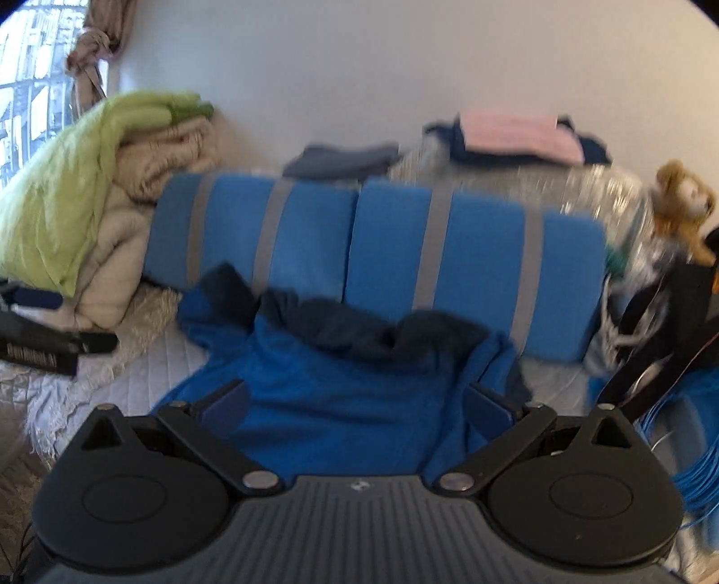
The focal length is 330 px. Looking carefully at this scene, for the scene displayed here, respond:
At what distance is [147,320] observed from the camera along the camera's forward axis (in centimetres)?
71.5

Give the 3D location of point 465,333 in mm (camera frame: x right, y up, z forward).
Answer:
(207, -54, 627)

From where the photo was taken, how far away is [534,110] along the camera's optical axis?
0.740 meters

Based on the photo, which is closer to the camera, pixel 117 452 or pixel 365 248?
pixel 117 452

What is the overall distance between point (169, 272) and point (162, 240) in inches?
3.46

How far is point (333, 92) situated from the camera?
885mm

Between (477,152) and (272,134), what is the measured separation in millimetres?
691

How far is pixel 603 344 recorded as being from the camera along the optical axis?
56.2 cm

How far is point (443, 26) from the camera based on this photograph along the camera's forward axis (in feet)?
2.300

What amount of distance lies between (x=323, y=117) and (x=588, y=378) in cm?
101.9

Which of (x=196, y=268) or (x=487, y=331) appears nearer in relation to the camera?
(x=487, y=331)

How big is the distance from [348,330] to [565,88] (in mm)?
913

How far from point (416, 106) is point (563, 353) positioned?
76.9 cm

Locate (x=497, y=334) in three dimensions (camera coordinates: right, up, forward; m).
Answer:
(0.261, -0.056, 0.592)

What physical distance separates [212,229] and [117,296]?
307 mm

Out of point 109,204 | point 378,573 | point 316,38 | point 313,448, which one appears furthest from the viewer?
point 316,38

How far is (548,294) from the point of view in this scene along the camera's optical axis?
0.619 m

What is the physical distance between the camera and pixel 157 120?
728mm

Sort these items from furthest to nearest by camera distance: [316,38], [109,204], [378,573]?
[316,38] > [109,204] > [378,573]

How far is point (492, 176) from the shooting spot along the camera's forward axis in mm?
702

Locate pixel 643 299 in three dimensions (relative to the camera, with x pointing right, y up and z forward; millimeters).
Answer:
(587, 12, 503)

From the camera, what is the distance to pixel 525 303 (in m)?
0.635

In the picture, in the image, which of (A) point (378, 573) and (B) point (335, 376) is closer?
(A) point (378, 573)
